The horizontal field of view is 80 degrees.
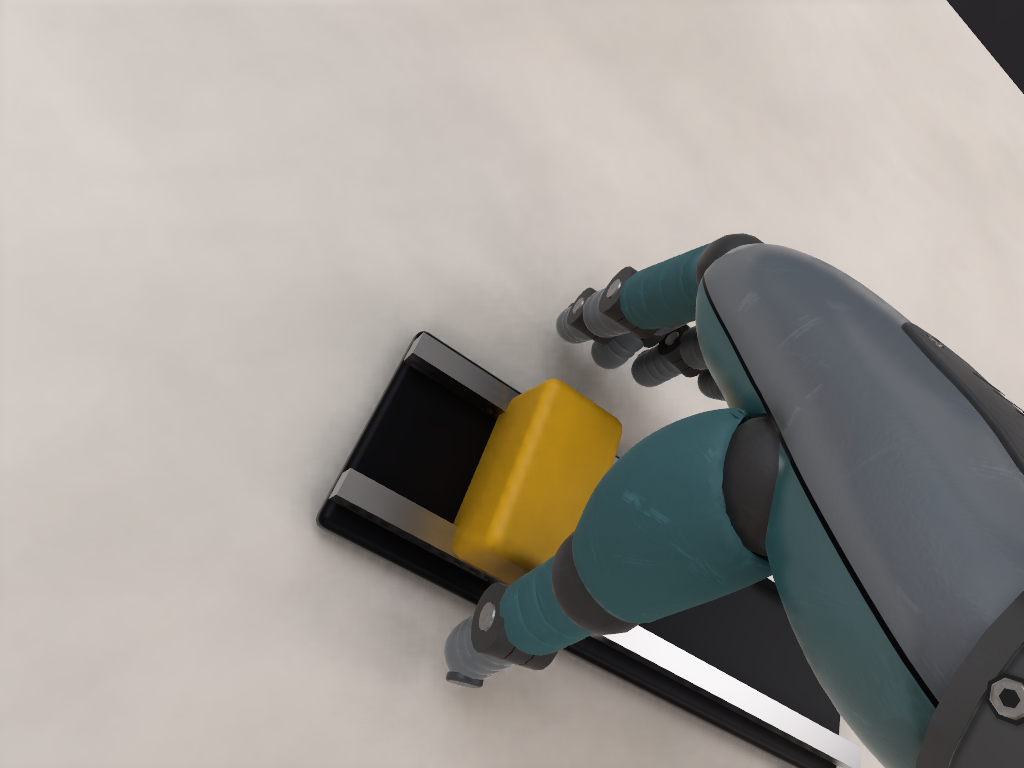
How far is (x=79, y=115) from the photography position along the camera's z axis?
172 mm

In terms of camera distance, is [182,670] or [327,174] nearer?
[182,670]

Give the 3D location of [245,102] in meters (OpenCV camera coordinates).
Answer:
(-0.086, -0.091, 0.199)

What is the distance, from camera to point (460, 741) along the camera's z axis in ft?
0.57

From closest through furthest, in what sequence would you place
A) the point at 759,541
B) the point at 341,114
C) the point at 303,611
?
the point at 759,541, the point at 303,611, the point at 341,114

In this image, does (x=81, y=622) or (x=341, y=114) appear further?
(x=341, y=114)

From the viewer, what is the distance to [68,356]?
15.4 cm

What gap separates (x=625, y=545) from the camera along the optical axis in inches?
4.18

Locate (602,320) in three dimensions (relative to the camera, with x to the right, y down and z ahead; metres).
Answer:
(0.028, -0.019, 0.188)

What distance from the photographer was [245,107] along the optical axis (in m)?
0.20

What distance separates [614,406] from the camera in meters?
0.24

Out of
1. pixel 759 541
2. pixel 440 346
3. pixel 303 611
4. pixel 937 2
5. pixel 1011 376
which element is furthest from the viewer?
pixel 937 2

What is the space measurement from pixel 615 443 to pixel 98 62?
7.40 inches

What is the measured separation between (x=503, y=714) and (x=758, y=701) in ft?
0.31

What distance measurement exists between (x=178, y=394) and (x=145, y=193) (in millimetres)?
60

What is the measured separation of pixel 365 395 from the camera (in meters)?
0.19

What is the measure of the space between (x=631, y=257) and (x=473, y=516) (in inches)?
5.94

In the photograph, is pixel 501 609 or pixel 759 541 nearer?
pixel 759 541

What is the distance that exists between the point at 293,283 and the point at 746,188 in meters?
0.26

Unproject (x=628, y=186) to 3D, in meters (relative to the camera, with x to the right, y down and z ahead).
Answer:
(0.054, -0.091, 0.285)

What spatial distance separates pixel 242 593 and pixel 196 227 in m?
0.10

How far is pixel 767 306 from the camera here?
0.352 ft

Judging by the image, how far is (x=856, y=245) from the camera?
38.0 centimetres
